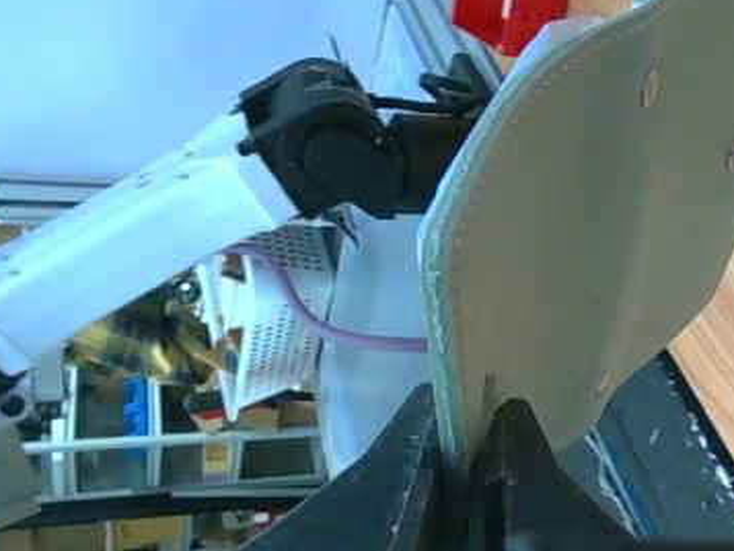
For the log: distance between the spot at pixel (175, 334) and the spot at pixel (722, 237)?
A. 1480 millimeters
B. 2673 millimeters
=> A. 1480 millimeters
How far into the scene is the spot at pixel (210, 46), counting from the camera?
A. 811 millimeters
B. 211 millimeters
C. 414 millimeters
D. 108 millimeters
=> A. 811 millimeters
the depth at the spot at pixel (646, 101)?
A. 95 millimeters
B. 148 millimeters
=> B. 148 millimeters
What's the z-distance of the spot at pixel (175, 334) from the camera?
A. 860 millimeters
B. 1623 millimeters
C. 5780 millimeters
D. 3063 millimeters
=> B. 1623 millimeters
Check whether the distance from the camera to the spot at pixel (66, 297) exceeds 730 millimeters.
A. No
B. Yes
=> A. No
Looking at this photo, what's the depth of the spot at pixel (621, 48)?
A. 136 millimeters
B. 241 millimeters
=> A. 136 millimeters
